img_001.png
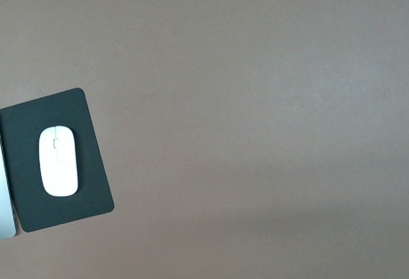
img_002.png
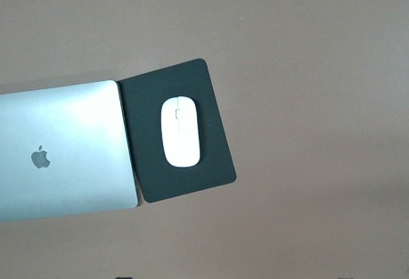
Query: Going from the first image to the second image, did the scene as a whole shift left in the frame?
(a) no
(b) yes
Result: a
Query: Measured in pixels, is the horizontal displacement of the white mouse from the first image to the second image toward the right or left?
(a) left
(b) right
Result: b
